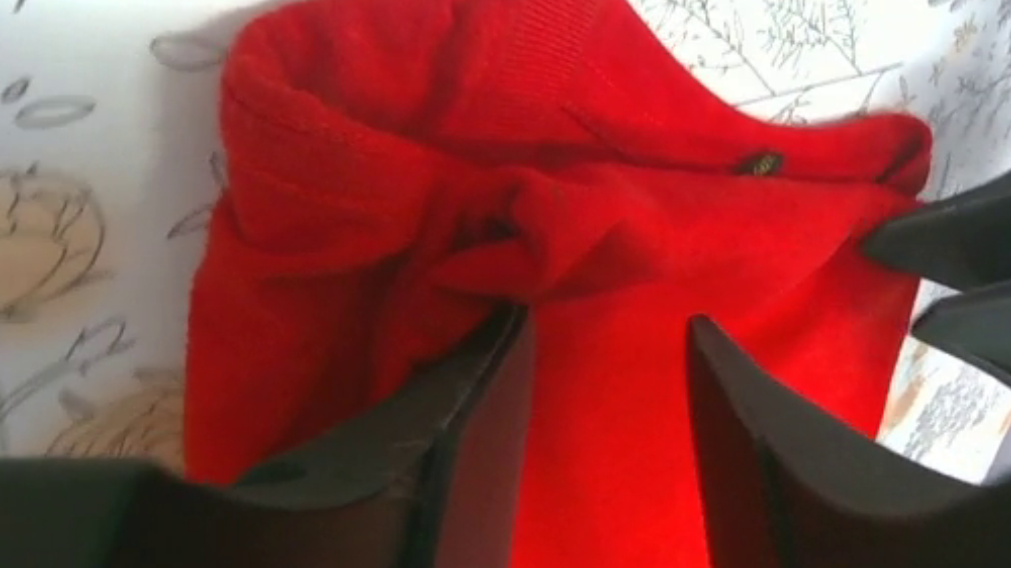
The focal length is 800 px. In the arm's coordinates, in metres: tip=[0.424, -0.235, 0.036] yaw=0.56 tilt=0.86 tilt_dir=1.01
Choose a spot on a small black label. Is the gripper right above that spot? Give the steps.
Small black label: at (761, 164)
Spot straight below the gripper: (565, 305)
Gap right in the picture: about 0.067 m
Gap up in the picture: about 0.007 m
Picture right, in the arm's axes = (cos(yaw), sin(yaw)) = (cos(0.56), sin(0.56)) = (0.847, 0.531)
Picture up, in the arm's axes = (-sin(yaw), cos(yaw)) = (-0.531, 0.847)
Move = gap right * picture right + gap up * picture up = 0.067 * (0.847, 0.531) + 0.007 * (-0.531, 0.847) = (0.053, 0.042) m
Goal = tip + move = (0.424, -0.235) + (0.053, 0.042) = (0.477, -0.193) m
Length of the move = sqrt(0.053^2 + 0.042^2) = 0.068 m
Lined up (within 0.02 m)? 0.068 >= 0.02, so no
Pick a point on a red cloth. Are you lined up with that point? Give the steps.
Red cloth: at (447, 148)
Spot straight below the gripper: (565, 305)
Gap right in the picture: about -0.020 m
Gap up in the picture: about 0.038 m
Picture right, in the arm's axes = (cos(yaw), sin(yaw)) = (cos(0.56), sin(0.56)) = (0.847, 0.531)
Picture up, in the arm's axes = (-sin(yaw), cos(yaw)) = (-0.531, 0.847)
Move = gap right * picture right + gap up * picture up = -0.020 * (0.847, 0.531) + 0.038 * (-0.531, 0.847) = (-0.037, 0.022) m
Goal = tip + move = (0.424, -0.235) + (-0.037, 0.022) = (0.387, -0.213) m
Length of the move = sqrt((-0.037)^2 + 0.022^2) = 0.043 m
Lined up (within 0.02 m)? 0.043 >= 0.02, so no
